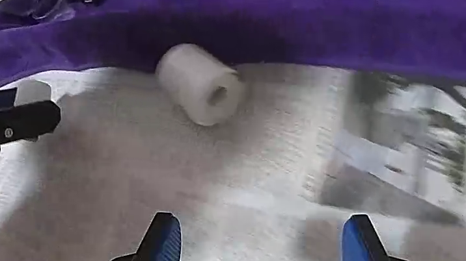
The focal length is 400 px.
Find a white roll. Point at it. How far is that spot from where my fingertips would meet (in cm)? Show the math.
Where the fingertips would meet: at (265, 231), depth ≈ 12.9 cm
White roll: at (200, 87), depth ≈ 17.7 cm
Ahead = object depth - fingertip depth = 17.7 - 12.9 = 4.8 cm
Right of the fingertips ≈ -2.9 cm
Down from the fingertips ≈ -5.2 cm
Straight-line distance = sqrt(ahead^2 + right^2 + down^2) = sqrt(4.8^2 + (-2.9)^2 + (-5.2)^2) = 7.6 cm
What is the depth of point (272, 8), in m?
0.168
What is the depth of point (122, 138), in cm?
20.7
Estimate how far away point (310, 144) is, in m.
0.175
